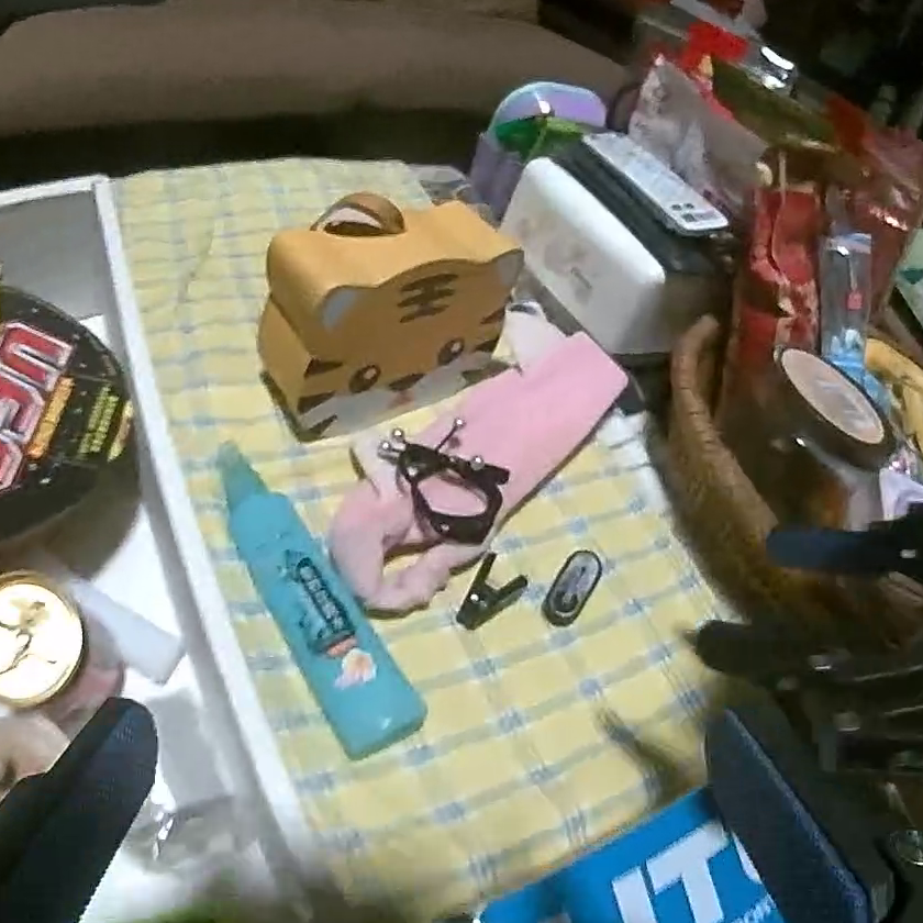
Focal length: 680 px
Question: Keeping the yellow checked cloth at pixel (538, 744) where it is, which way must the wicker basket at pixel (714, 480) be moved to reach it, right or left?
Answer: left

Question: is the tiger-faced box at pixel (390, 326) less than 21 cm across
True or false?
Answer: true

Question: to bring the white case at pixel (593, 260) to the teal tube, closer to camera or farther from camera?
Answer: closer

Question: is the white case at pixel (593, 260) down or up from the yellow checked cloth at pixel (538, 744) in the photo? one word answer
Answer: up

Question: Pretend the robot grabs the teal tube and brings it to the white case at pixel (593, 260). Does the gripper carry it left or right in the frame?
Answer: right

